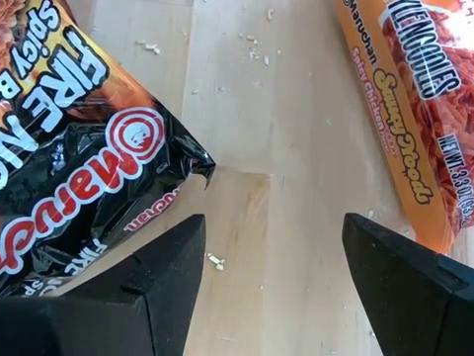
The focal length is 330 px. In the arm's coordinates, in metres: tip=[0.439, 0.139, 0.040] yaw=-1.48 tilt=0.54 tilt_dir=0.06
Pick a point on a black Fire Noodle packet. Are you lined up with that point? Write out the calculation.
Black Fire Noodle packet: at (28, 139)
Spot straight below the gripper: (272, 233)
Offset right in the picture ≈ -0.091 m
Offset up in the picture ≈ 0.031 m
Picture right, in the arm's axes = (cos(yaw), sin(yaw)) = (cos(-1.48), sin(-1.48)) = (0.091, -0.996)
Picture up, in the arm's axes = (-sin(yaw), cos(yaw)) = (0.996, 0.091)
Move = offset right × picture right + offset up × picture up = -0.091 × (0.091, -0.996) + 0.031 × (0.996, 0.091) = (0.023, 0.093) m
Target = tip + move = (0.439, 0.139) + (0.023, 0.093) = (0.462, 0.232) m
Distance to move = √(0.023² + 0.093²) = 0.096 m
Lined up (within 0.02 m)? 0.096 ≥ 0.02, so no
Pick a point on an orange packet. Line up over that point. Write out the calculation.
Orange packet: at (461, 110)
Spot straight below the gripper: (272, 233)
Offset right in the picture ≈ 0.067 m
Offset up in the picture ≈ 0.046 m
Picture right, in the arm's axes = (cos(yaw), sin(yaw)) = (cos(-1.48), sin(-1.48)) = (0.091, -0.996)
Picture up, in the arm's axes = (-sin(yaw), cos(yaw)) = (0.996, 0.091)
Move = offset right × picture right + offset up × picture up = 0.067 × (0.091, -0.996) + 0.046 × (0.996, 0.091) = (0.052, -0.063) m
Target = tip + move = (0.439, 0.139) + (0.052, -0.063) = (0.491, 0.076) m
Distance to move = √(0.052² + (-0.063)²) = 0.082 m
Lined up already (within 0.02 m)? 0.082 ≥ 0.02, so no
